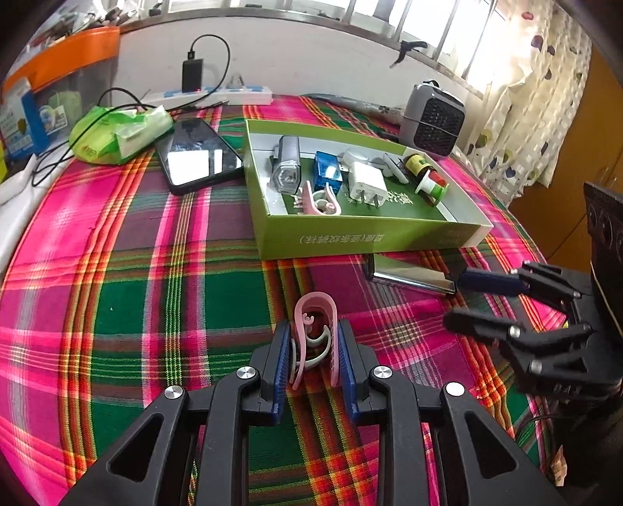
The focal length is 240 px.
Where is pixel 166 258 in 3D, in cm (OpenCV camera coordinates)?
(-9.5, -0.4, 13.7)

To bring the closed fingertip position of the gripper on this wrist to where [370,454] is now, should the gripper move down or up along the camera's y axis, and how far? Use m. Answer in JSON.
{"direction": "down", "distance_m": 0.063}

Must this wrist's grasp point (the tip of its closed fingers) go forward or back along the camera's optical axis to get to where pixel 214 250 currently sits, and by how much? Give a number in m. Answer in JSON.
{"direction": "forward", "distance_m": 0.019}

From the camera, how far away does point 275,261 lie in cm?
15.5

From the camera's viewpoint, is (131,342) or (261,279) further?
(261,279)

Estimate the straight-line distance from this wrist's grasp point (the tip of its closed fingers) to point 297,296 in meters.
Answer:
0.022

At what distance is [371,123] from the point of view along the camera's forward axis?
1.372 feet

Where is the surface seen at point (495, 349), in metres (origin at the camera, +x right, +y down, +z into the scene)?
(0.155, 0.071, 0.148)

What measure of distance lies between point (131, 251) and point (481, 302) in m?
0.288

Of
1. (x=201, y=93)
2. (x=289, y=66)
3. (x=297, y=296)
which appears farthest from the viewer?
(x=289, y=66)

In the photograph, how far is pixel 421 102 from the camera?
0.286 m

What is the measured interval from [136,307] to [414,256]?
0.208 m

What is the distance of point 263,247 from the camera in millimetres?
133

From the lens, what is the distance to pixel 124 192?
16.4 cm

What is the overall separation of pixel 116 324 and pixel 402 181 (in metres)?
0.291

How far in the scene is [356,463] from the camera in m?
0.089

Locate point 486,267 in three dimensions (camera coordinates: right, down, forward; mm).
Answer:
(193, 3, 212)

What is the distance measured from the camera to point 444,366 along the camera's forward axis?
13.3 centimetres

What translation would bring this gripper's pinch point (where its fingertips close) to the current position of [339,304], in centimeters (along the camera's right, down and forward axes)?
(1.8, -1.0, 1.5)

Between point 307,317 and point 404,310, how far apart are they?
74mm

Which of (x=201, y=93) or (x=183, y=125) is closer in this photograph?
(x=183, y=125)

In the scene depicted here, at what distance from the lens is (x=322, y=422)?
0.101 metres

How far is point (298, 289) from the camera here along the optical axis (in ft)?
0.481

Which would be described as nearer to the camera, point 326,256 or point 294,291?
point 294,291

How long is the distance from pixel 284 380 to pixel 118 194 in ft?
0.700

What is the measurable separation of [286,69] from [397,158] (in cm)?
37.4

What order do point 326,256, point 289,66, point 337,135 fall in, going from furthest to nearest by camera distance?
point 289,66 → point 337,135 → point 326,256
